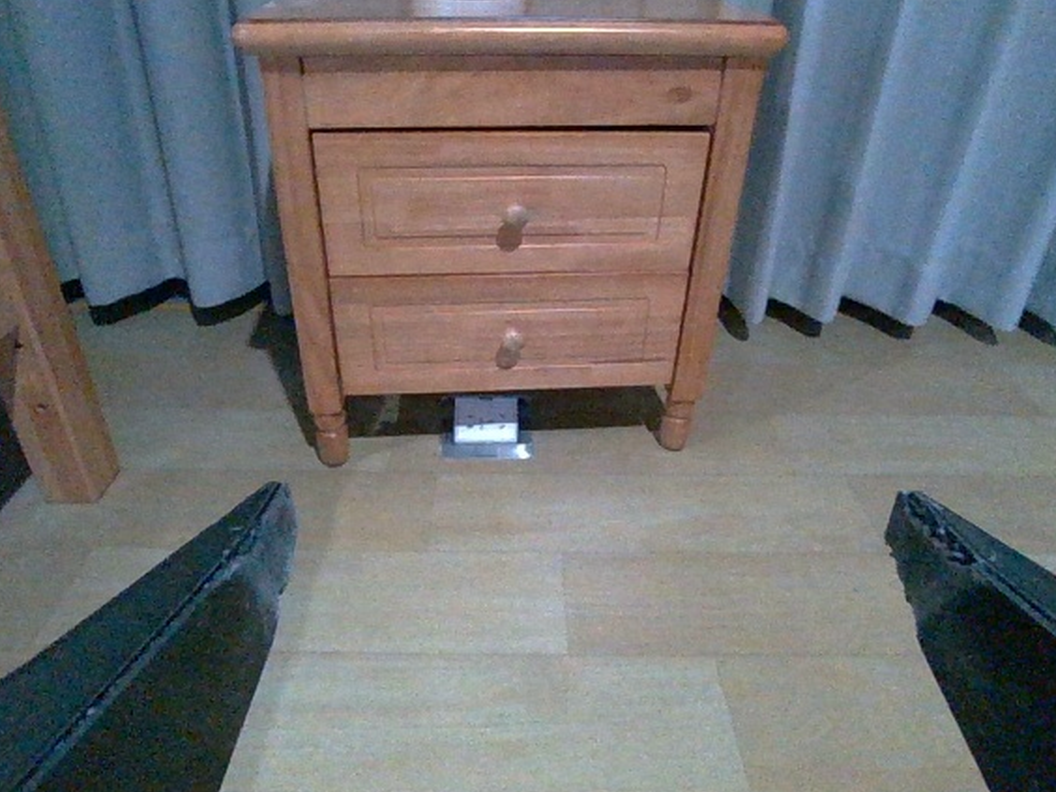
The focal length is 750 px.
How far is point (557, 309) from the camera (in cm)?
78.6
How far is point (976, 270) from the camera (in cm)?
111.8
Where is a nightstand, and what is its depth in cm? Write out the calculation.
Location: (508, 171)
Opposite edges: (281, 225), (736, 202)
Apparent size = √((736 - 281)² + (225 - 202)²) = 456 px
True size ≈ 43.8 cm
Depth = focal length · true size / apparent size = 750 · 43.8 / 456 = 72.0 cm
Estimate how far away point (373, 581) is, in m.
0.75
